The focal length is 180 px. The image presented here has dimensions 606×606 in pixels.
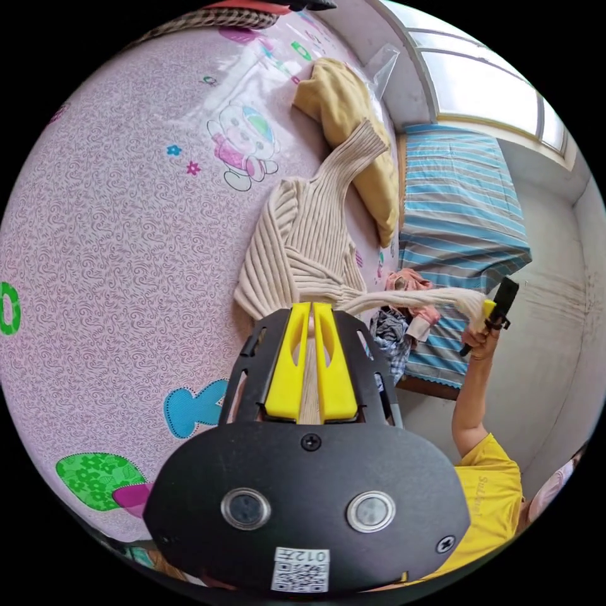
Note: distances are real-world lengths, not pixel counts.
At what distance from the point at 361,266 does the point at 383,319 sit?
37.3 cm

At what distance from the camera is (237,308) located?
8.31 inches

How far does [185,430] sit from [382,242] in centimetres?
80.6

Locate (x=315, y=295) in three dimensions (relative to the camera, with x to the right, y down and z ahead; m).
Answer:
(0.017, -0.021, 0.304)

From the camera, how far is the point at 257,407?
6.2 centimetres

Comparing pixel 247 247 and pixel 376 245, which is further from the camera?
pixel 376 245

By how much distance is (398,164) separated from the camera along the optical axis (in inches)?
41.94

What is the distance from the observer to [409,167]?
1.01 m

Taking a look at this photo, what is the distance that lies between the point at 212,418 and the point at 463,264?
1.46 metres

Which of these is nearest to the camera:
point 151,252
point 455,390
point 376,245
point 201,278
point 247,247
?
point 151,252

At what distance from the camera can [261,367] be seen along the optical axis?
78 mm

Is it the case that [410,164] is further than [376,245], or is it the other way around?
[410,164]

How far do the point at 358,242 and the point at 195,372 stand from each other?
1.690 feet

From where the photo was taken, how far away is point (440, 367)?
0.99 meters

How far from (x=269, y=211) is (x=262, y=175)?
63mm

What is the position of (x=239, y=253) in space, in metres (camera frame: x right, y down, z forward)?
(-0.079, -0.066, 0.200)

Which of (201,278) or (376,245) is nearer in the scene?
(201,278)

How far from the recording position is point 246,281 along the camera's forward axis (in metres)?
0.20

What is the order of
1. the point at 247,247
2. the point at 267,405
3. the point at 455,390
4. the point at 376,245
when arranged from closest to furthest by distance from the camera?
the point at 267,405
the point at 247,247
the point at 376,245
the point at 455,390

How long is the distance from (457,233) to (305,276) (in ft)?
4.02

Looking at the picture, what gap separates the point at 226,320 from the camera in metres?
0.20

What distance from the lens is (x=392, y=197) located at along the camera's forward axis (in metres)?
0.47

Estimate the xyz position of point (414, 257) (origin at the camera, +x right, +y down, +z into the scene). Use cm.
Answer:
(77.7, -36.3, 110.3)
